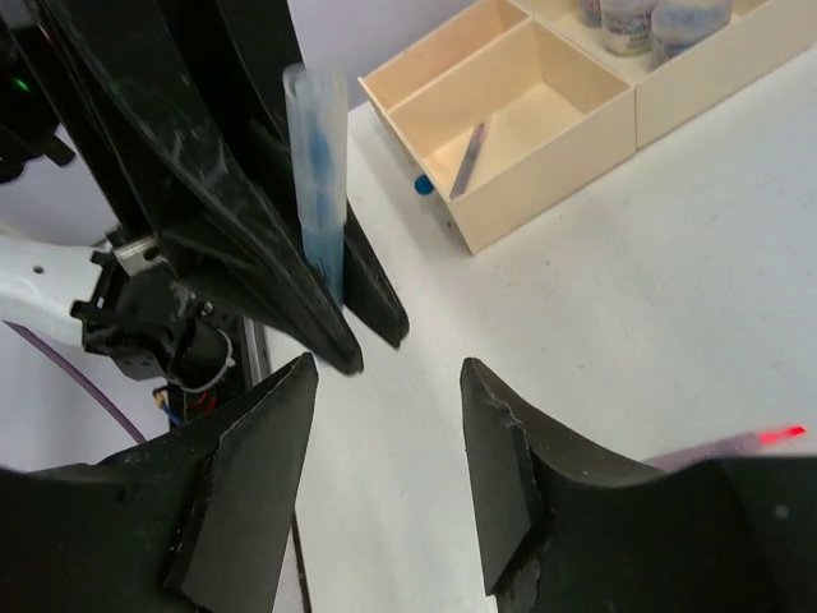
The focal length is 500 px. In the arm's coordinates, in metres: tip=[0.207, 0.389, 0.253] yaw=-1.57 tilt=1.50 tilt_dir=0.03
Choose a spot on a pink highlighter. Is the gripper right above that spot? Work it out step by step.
Pink highlighter: pixel (747, 443)
Going straight down, the gripper lands at: (527, 526)
Error right in the image ≈ 0.138 m
Error up in the image ≈ 0.035 m
Image right, in the arm's axes = (cos(yaw), sin(yaw)) = (cos(-1.57), sin(-1.57)) = (0.001, -1.000)
Image up, in the arm's axes = (-sin(yaw), cos(yaw)) = (1.000, 0.001)
Move = error right × image right + error up × image up = 0.138 × (0.001, -1.000) + 0.035 × (1.000, 0.001) = (0.035, -0.138) m
New position = tip + move = (0.207, 0.389) + (0.035, -0.138) = (0.242, 0.251) m
Length of the move = √(0.035² + (-0.138)²) = 0.142 m
Lined up (within 0.02 m)? 0.142 ≥ 0.02, so no
